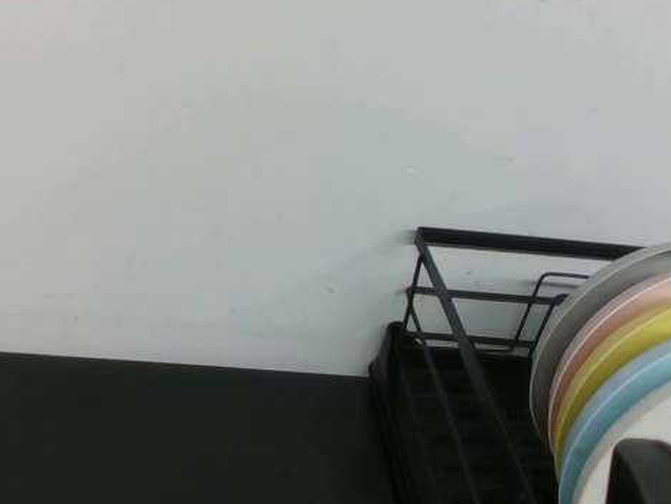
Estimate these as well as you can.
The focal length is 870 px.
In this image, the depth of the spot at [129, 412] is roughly 620 mm.
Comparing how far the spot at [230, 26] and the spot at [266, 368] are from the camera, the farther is the spot at [266, 368].
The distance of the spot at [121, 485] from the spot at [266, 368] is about 176 mm.
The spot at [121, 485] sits 562 mm from the camera.
